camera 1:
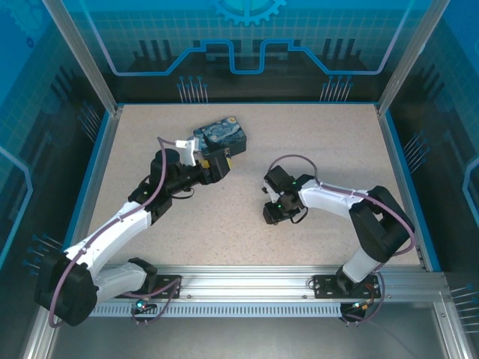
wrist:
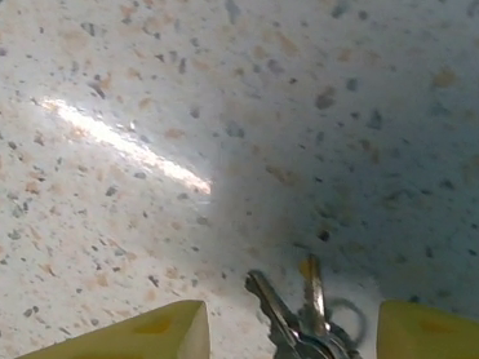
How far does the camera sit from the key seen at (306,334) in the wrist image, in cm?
10.9 cm.

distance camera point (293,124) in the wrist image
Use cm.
9.4 cm.

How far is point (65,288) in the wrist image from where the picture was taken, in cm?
12.5 cm.

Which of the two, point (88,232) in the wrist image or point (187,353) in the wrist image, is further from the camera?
Point (88,232) in the wrist image.

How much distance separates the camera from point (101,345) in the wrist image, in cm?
7.8 cm.

